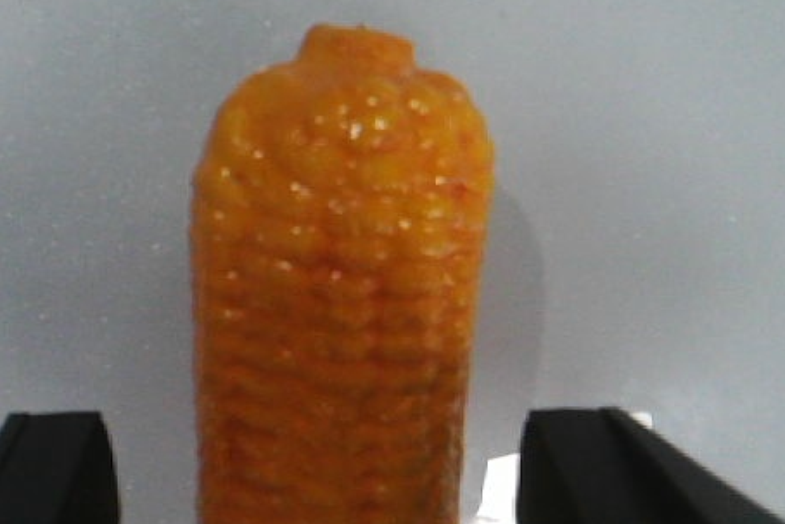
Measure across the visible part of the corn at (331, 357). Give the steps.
Physical size ~ 3.9 cm
Edges: (196, 349), (467, 365)
Size in pixels = sqrt((467 - 196)**2 + (365 - 349)**2) = 271 px
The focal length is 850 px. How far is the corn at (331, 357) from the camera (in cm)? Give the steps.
Depth = focal length * physical size / size in pixels = 850 * 3.9 / 271 = 12.2 cm
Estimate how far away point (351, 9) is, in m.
0.152
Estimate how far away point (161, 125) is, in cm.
15.7
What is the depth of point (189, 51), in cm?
15.6
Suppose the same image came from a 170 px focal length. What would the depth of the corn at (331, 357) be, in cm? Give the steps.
Depth = focal length * physical size / size in pixels = 170 * 3.9 / 271 = 2.4 cm
